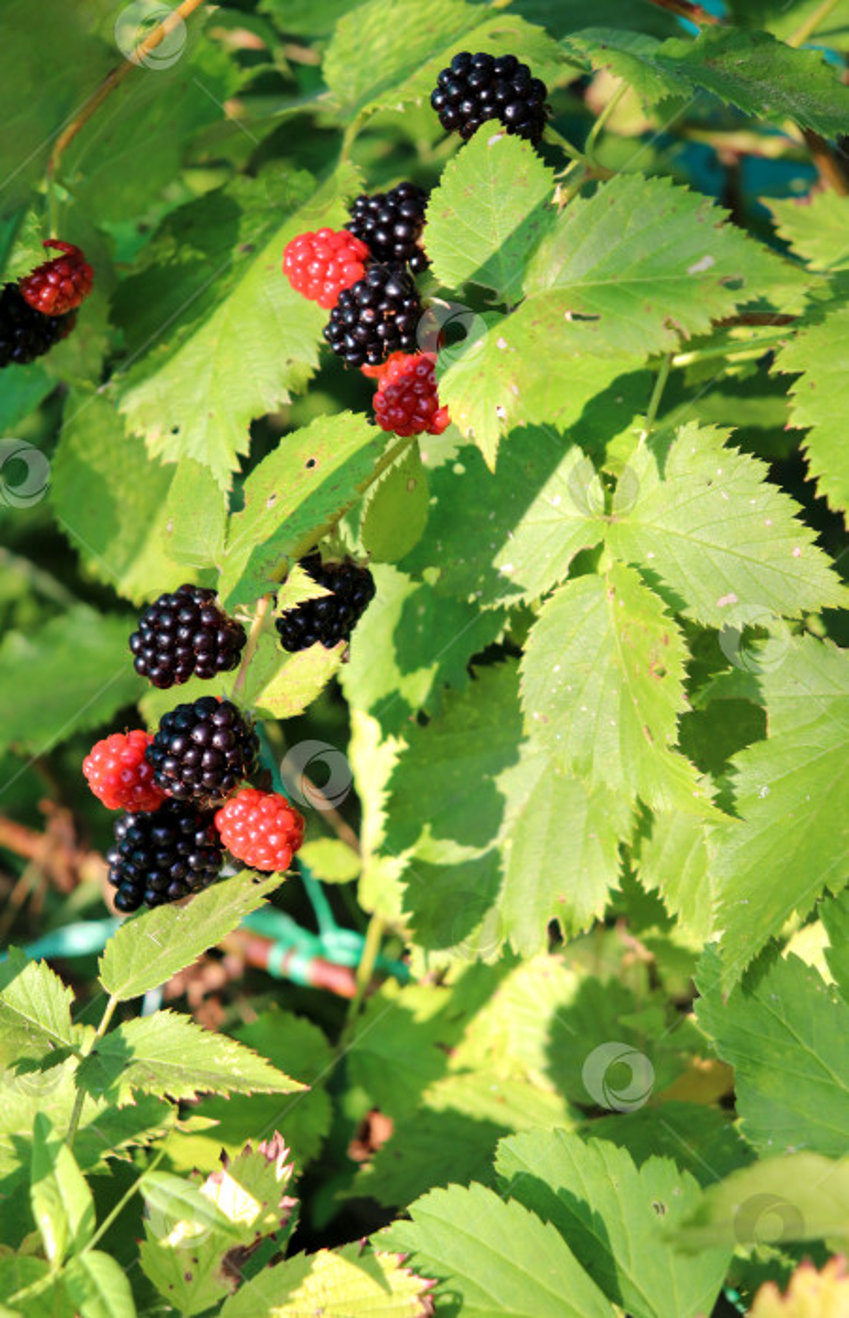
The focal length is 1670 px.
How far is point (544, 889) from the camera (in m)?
0.34
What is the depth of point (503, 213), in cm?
29.8
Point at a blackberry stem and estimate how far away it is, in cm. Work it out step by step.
Pixel: (87, 1053)
Edge pixels: (68, 1147), (112, 995)
Span in the image = √((112 - 68)² + (1147 - 995)²) = 158 px
True span ≈ 2.9 cm
Depth = focal length · true span / span in the image = 1670 · 2.9 / 158 = 30.7 cm
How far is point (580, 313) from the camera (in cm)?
29.2
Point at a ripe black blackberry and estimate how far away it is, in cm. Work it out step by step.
Pixel: (490, 96)
Edge pixels: (435, 87), (546, 106)
Span in the image = √((546 - 435)² + (106 - 87)²) = 113 px
True span ≈ 2.1 cm
Depth = focal length · true span / span in the image = 1670 · 2.1 / 113 = 31.0 cm
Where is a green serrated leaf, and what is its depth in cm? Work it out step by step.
Pixel: (226, 321)
Edge pixels: (170, 460), (283, 174)
Span in the image = √((283 - 170)² + (460 - 174)²) = 308 px
True span ≈ 6.8 cm
Depth = focal length · true span / span in the image = 1670 · 6.8 / 308 = 36.9 cm
